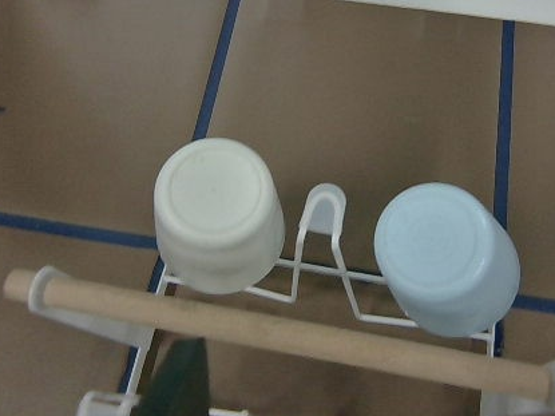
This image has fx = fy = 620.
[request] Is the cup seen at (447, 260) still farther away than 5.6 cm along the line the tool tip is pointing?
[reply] yes
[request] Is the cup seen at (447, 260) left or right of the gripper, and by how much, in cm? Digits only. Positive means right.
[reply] +3
